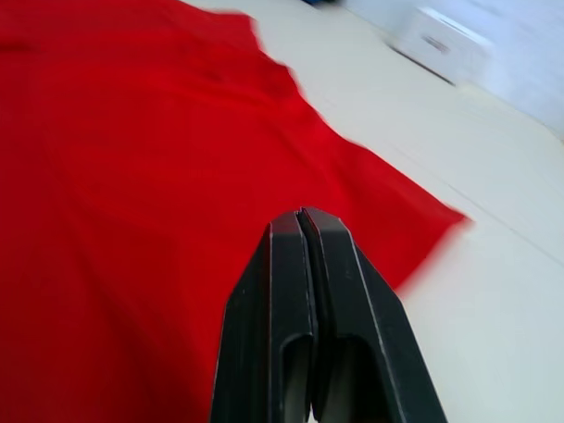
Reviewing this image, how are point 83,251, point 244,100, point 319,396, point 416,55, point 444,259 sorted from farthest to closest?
point 416,55, point 244,100, point 444,259, point 83,251, point 319,396

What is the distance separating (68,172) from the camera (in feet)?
0.639

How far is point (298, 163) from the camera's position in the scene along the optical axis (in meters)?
0.263

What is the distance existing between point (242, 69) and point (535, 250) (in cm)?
29.7

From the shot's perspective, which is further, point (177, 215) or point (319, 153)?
point (319, 153)

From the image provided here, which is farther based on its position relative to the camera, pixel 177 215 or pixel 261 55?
pixel 261 55

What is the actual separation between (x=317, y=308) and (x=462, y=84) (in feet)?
2.179

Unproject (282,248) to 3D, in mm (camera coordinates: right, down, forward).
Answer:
(0, 7, 70)

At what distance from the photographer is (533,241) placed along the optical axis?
0.919 feet

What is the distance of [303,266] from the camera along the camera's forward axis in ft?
0.219

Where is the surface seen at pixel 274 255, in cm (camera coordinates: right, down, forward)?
(-0.1, 0.8, 6.9)

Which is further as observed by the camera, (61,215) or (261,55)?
(261,55)

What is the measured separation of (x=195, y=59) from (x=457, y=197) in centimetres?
26.7

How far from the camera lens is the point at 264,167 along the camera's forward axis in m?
0.250

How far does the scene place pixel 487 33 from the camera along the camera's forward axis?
0.566m

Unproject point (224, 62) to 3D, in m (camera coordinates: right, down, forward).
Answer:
(-0.057, -0.147, 0.357)

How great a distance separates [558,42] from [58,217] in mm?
676

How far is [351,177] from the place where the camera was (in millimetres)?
265

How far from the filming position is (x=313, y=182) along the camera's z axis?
9.86 inches

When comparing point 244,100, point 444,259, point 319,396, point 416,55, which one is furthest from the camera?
point 416,55

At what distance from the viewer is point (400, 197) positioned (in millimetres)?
257

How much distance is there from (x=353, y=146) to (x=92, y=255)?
0.695 feet

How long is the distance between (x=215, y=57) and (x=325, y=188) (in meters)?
0.200
